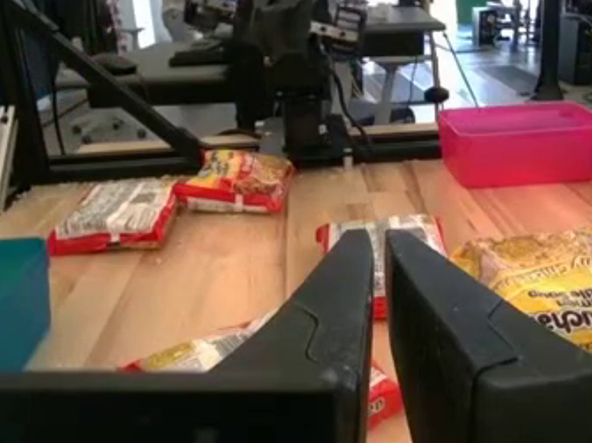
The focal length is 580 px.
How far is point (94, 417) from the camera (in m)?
0.04
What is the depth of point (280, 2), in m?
0.53
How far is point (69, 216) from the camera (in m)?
0.59
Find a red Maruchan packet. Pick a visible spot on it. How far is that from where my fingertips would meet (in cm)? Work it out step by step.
Where the fingertips would meet: pixel (382, 248), depth: about 10.9 cm
Red Maruchan packet: pixel (122, 217), depth: about 57.2 cm
Forward = object depth - fingertip depth = 57.2 - 10.9 = 46.3 cm
Right of the fingertips: about -21.4 cm
Down from the fingertips: about 4.9 cm
Straight-line distance = sqrt(forward^2 + right^2 + down^2) = sqrt(46.3^2 + (-21.4)^2 + 4.9^2) = 51.2 cm
